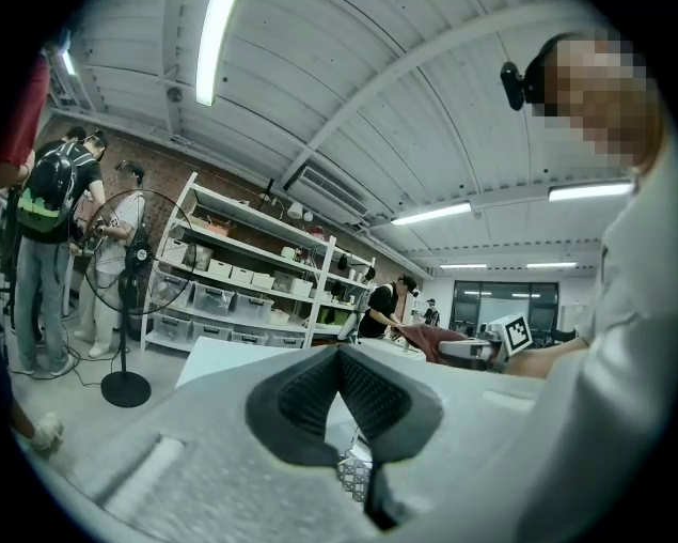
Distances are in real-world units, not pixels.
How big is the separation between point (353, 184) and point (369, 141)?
707mm

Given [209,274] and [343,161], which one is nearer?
[209,274]

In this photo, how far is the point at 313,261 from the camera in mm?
2643

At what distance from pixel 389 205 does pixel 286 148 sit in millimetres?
1836

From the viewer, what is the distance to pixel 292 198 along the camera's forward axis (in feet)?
8.09

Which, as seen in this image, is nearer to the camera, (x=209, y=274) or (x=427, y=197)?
(x=209, y=274)

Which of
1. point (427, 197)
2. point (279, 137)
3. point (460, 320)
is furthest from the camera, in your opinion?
point (460, 320)

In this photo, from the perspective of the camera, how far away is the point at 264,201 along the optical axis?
192.2 centimetres

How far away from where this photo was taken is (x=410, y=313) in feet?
14.40

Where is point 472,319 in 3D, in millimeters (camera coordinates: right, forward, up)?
(4191, 4137, -1510)

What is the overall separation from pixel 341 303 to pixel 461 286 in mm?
4468

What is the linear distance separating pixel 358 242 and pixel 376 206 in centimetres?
94.5

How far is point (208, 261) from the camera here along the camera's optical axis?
141.5 cm

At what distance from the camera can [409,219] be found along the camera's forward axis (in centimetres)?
223.0

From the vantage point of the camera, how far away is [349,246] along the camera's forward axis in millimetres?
3321

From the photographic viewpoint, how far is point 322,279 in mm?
2194

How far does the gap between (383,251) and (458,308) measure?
334.8 centimetres

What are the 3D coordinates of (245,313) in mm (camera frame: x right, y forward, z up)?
(-1068, 1660, -484)

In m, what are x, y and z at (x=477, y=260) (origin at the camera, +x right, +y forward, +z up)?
(3.630, 3.463, 0.282)

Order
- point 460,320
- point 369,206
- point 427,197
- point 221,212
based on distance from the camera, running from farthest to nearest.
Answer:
point 460,320 > point 369,206 > point 427,197 > point 221,212

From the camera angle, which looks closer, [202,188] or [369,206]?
[202,188]

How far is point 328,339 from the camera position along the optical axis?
263.8cm

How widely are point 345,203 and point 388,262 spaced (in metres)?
2.27
